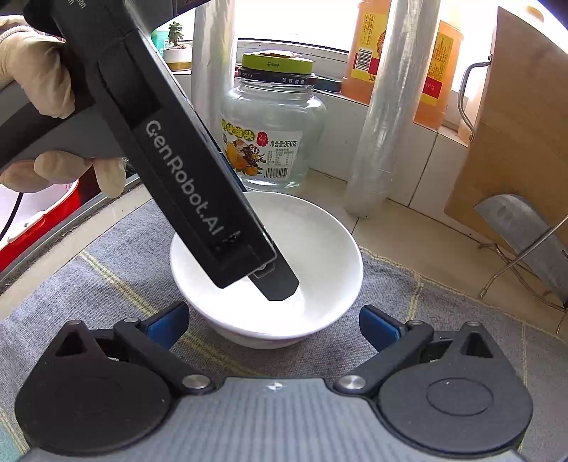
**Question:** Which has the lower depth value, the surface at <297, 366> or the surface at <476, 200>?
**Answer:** The surface at <297, 366>.

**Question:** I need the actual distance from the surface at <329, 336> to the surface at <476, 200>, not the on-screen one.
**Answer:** About 18.1 centimeters.

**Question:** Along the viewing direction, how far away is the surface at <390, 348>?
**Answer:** About 7.1 centimeters.

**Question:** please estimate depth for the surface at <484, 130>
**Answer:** About 16.6 centimeters.

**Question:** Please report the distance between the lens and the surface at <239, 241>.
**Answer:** About 7.4 centimeters.

